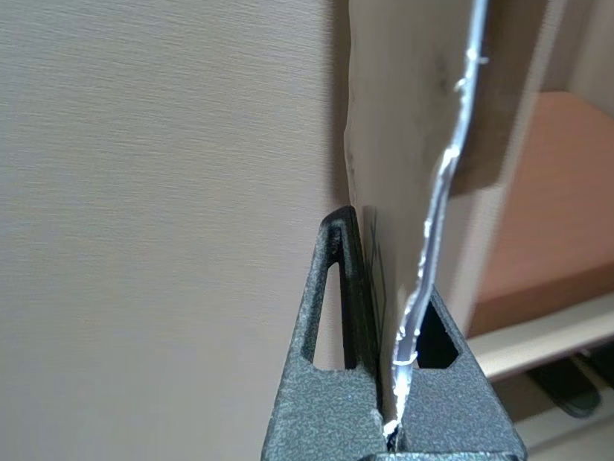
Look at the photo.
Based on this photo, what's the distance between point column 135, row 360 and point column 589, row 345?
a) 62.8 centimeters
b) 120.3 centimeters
a)
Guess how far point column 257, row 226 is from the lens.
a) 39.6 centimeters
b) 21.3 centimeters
b)
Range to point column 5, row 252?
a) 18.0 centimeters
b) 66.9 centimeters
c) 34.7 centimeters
a)
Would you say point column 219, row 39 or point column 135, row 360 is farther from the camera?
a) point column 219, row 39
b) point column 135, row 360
b)
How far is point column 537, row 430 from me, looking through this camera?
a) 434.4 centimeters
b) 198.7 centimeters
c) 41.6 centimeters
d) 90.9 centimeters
d)
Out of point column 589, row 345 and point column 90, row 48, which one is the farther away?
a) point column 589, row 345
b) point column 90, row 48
a)
